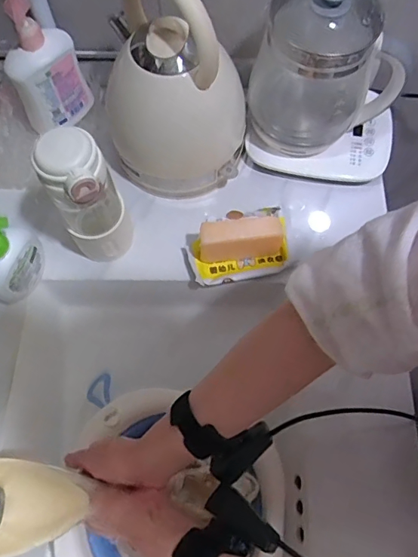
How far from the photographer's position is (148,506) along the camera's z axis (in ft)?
1.497

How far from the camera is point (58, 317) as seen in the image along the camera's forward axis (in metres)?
0.639

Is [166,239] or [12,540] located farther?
[166,239]

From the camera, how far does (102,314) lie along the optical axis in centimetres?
65.6

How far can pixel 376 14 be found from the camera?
0.512m

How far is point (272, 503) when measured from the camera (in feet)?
1.839

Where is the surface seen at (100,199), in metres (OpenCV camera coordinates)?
(-0.125, -0.092, 0.524)

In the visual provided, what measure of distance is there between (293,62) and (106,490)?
504 millimetres

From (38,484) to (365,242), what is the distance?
15.12 inches

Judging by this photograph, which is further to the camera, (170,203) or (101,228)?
(170,203)

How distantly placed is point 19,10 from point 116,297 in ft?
1.222

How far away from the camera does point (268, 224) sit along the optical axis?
1.871 feet

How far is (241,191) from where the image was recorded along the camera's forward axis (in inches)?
27.74

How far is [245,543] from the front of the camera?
0.427 m

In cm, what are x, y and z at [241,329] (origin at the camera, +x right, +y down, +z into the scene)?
(4.7, 7.6, 68.8)

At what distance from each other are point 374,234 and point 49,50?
47.3cm

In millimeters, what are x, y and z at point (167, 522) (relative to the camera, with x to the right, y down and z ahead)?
(-40, 230, 441)

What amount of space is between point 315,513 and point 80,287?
0.405 meters

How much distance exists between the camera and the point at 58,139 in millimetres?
448

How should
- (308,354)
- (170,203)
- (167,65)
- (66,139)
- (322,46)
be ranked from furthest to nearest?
1. (170,203)
2. (322,46)
3. (167,65)
4. (66,139)
5. (308,354)

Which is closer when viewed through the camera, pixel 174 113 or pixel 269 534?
pixel 269 534

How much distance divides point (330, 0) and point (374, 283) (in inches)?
13.27

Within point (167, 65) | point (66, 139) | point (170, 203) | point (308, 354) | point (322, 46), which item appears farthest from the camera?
point (170, 203)
